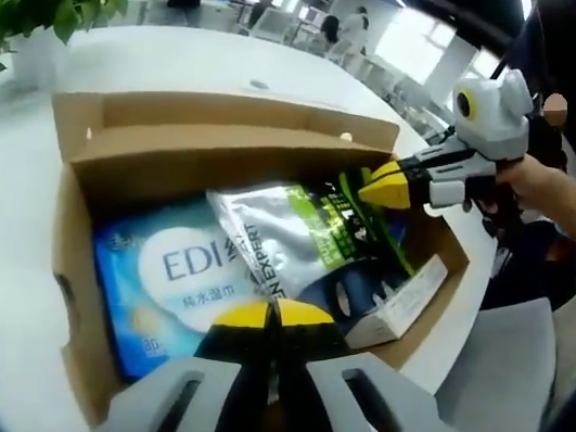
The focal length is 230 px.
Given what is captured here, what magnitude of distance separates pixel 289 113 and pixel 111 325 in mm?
322

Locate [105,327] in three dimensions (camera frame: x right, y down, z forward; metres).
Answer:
(-0.094, 0.062, 0.082)

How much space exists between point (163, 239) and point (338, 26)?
11.526ft

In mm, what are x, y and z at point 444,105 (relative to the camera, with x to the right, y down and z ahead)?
(3161, -2090, 3391)

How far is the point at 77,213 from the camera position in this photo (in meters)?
0.08

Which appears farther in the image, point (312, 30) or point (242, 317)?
point (312, 30)

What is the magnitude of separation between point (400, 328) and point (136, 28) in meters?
1.00

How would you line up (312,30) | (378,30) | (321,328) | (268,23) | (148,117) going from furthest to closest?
(378,30) > (312,30) > (268,23) > (148,117) > (321,328)

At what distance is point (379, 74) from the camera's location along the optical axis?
395.0cm

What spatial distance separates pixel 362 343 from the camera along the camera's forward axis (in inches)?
5.70

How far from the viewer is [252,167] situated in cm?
15.2

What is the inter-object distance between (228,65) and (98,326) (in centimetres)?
55.4

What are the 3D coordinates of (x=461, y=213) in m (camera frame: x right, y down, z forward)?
(0.476, 0.003, 0.496)

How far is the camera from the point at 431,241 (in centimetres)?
21.0

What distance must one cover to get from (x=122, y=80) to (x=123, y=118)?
18.1 cm

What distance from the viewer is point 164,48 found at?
40.3 cm

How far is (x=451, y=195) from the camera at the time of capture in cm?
15.3

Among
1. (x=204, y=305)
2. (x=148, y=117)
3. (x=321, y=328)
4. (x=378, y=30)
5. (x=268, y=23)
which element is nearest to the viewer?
(x=321, y=328)

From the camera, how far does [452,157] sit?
17.6 centimetres

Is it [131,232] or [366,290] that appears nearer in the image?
[131,232]

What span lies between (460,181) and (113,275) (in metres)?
0.25

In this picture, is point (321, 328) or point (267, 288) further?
point (267, 288)

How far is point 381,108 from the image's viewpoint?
0.76 meters
